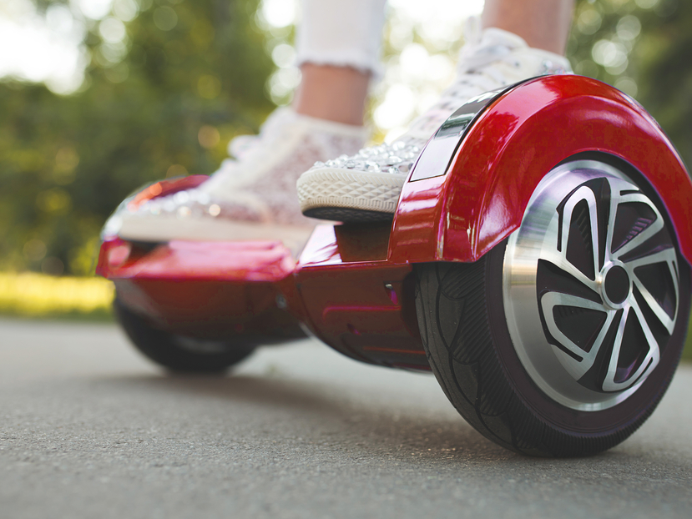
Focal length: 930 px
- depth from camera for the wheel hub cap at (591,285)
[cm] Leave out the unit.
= 59.3
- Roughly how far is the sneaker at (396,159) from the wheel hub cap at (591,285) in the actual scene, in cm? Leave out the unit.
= 15.5
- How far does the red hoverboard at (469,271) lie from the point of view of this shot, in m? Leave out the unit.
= 0.561
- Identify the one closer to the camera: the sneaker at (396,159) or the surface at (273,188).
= sneaker at (396,159)
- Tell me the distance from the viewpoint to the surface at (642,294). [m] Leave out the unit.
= 0.624
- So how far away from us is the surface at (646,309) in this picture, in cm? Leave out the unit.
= 62.9
